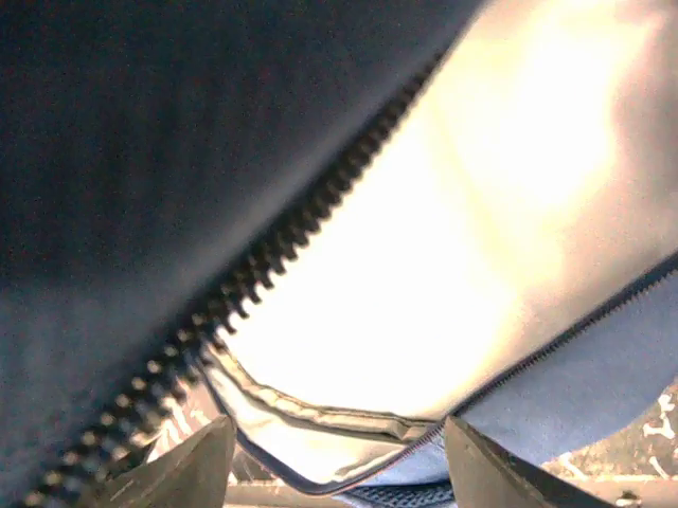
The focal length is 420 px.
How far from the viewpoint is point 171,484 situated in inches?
3.29

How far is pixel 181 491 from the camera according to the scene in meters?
0.088
